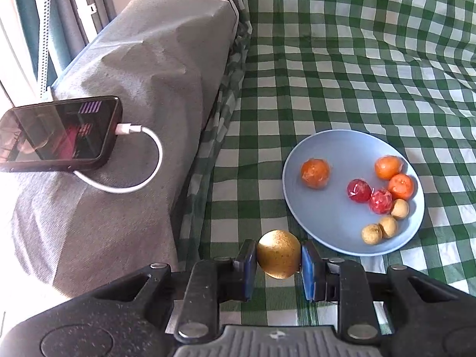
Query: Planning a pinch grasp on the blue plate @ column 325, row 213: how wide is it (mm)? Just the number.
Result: 199
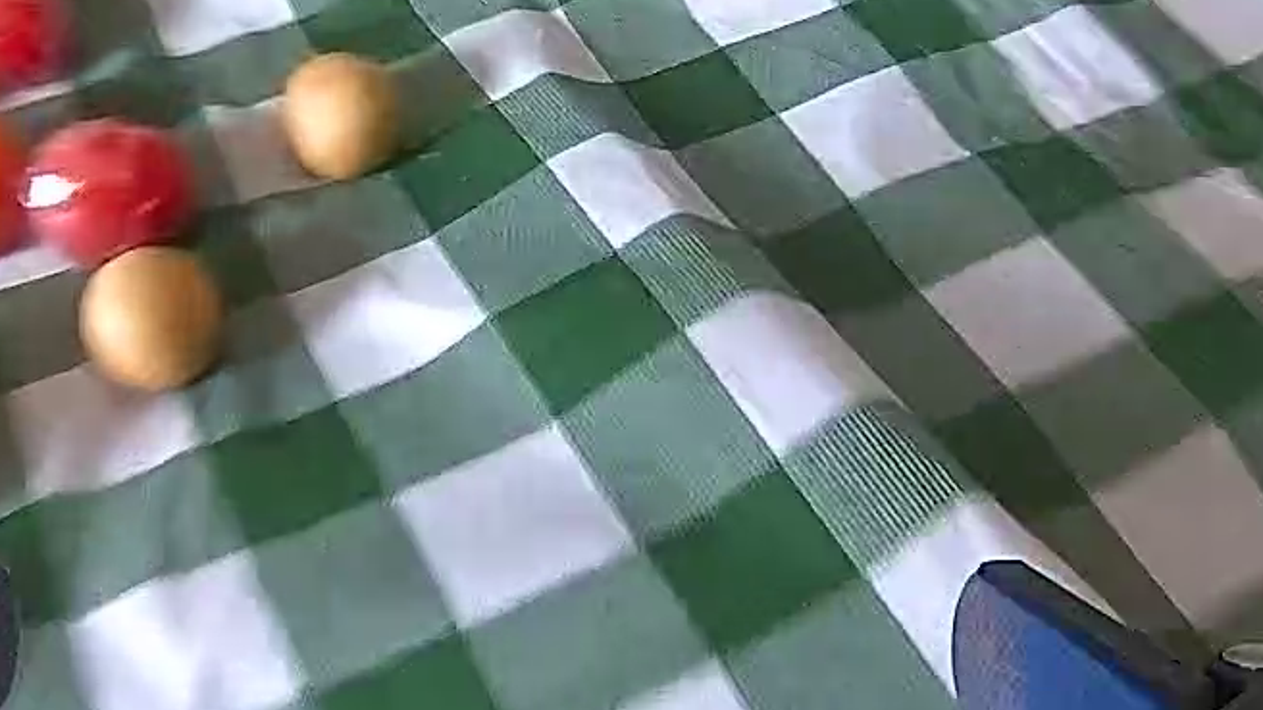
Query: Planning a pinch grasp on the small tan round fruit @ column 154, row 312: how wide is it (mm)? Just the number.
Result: 28
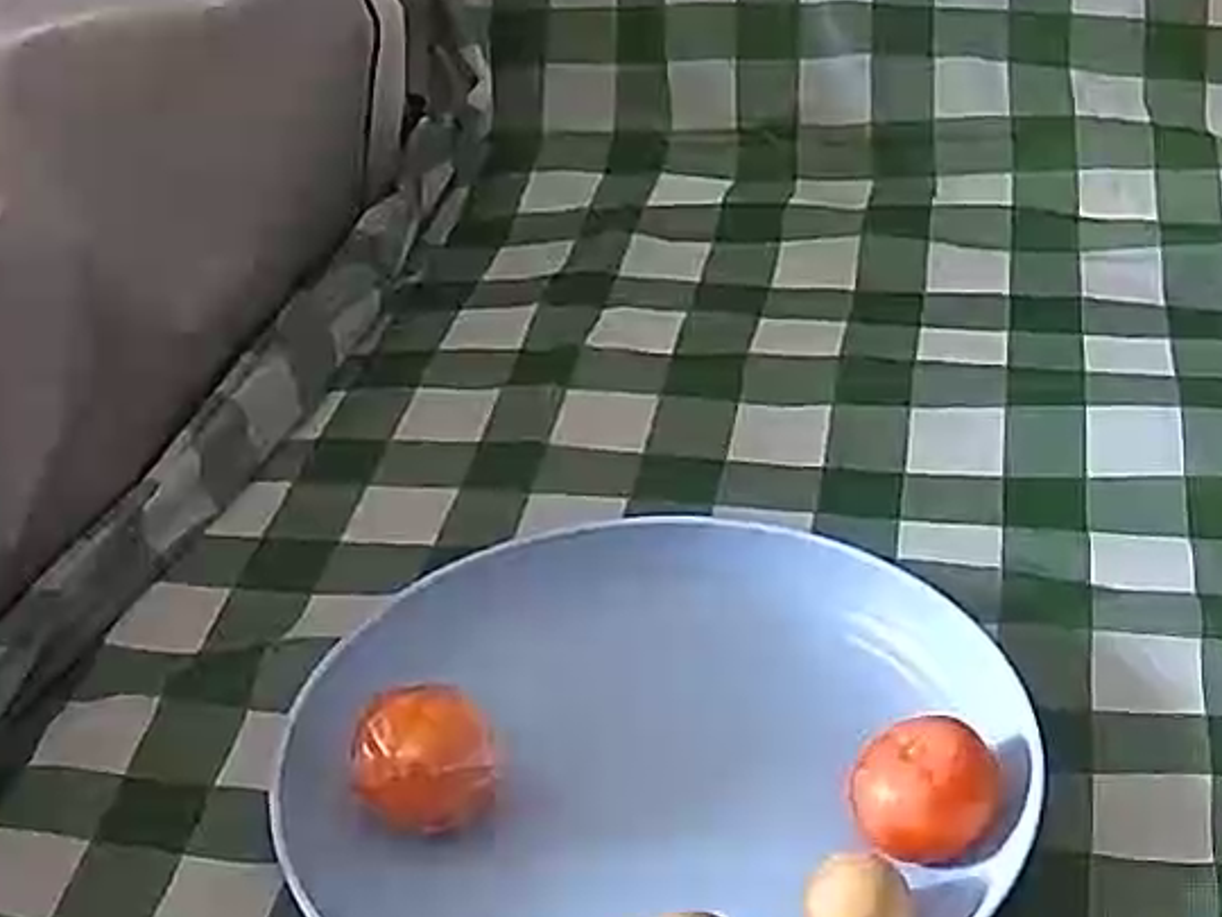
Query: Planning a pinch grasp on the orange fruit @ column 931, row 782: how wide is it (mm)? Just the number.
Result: 39
